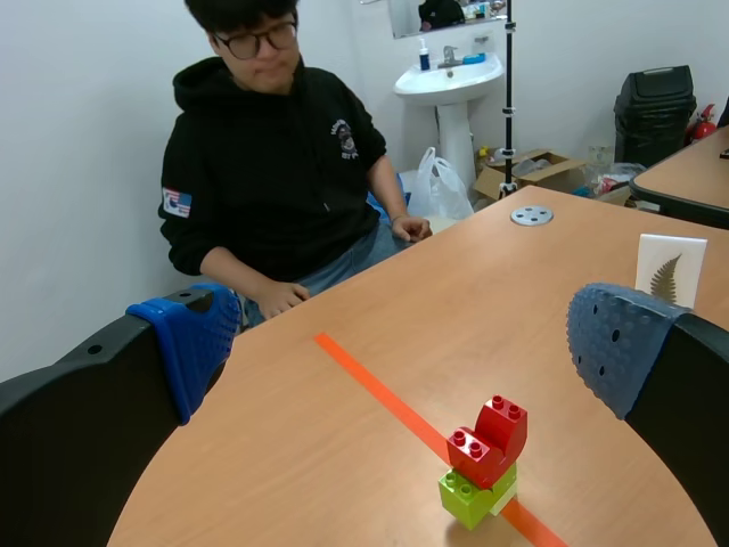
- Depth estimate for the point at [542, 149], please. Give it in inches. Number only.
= 92.8
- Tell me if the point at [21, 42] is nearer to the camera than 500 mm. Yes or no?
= no
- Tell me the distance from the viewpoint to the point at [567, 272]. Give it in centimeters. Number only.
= 65.9
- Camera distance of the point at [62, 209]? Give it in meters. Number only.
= 0.822
